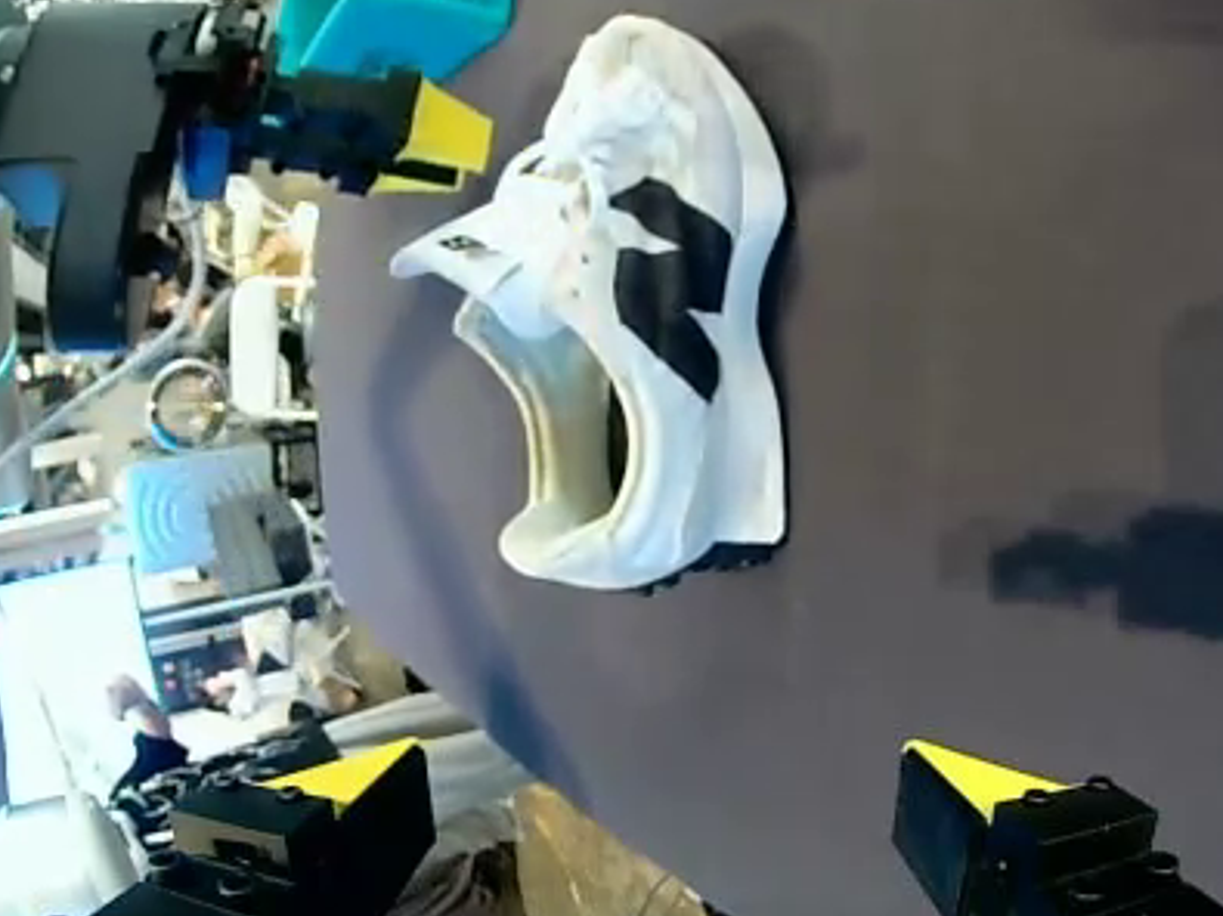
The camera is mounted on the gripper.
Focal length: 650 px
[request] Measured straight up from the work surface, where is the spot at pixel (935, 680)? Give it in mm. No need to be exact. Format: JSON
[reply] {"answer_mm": 0}
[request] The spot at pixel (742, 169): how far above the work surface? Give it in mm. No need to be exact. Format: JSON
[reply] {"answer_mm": 28}
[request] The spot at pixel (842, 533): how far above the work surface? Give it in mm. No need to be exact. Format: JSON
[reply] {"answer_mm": 0}
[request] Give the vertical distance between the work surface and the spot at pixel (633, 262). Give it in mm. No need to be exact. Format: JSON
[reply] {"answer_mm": 76}
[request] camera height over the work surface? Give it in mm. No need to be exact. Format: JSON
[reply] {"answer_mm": 251}
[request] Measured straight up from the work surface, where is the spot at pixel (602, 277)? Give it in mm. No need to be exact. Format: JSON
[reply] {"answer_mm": 90}
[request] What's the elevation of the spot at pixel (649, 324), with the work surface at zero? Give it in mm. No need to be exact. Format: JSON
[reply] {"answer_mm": 75}
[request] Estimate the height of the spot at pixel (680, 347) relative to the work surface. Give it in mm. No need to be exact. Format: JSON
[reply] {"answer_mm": 61}
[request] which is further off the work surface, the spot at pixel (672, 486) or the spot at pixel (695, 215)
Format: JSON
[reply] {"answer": "spot at pixel (672, 486)"}
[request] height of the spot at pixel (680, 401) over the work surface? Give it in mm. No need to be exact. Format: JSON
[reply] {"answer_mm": 64}
